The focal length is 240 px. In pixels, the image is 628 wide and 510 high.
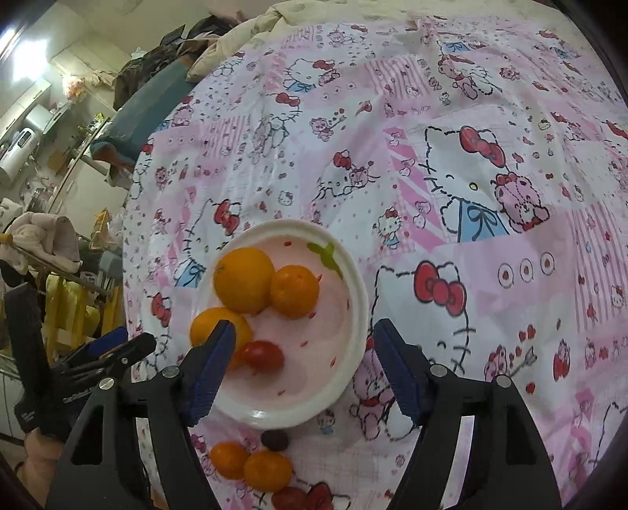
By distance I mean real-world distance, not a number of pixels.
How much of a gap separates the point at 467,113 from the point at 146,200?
52.4 centimetres

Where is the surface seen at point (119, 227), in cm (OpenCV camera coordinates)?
(-145.6, -26.4, 149.4)

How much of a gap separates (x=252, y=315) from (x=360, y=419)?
0.145 metres

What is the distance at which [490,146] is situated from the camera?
165 millimetres

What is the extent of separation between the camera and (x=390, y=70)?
0.253 meters

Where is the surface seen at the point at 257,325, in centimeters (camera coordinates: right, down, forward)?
(-4.7, 6.5, 23.4)

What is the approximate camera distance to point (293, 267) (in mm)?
207

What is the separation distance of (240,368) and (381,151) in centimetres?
27.0

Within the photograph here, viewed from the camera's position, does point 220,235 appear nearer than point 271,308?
No

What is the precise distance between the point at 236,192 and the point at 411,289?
25.3 centimetres

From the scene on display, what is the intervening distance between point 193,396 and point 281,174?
0.249 m

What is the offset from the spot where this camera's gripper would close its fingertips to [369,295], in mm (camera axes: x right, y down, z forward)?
(51, -9, 55)

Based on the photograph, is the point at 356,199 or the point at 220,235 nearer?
the point at 356,199

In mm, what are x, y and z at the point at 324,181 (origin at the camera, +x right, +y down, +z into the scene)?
(22, -85, 247)

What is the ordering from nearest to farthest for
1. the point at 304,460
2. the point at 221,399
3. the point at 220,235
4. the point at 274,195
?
the point at 304,460 < the point at 221,399 < the point at 274,195 < the point at 220,235

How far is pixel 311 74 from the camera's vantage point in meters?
0.349

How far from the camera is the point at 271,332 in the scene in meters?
0.225

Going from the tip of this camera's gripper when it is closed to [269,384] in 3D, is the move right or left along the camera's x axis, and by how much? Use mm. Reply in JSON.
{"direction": "left", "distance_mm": 33}

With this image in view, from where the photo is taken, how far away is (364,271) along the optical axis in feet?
0.651

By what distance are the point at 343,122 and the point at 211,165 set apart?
0.218 m

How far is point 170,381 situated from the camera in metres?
0.066

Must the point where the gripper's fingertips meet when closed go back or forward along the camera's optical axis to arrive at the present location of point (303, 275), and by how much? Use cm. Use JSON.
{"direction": "forward", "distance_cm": 7.1}

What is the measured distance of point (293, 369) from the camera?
0.655 feet

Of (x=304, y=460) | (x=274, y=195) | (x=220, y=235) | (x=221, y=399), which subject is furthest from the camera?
(x=220, y=235)

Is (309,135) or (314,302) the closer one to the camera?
(314,302)

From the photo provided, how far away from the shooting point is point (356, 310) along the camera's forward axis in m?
0.176

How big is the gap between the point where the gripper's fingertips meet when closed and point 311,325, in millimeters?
83
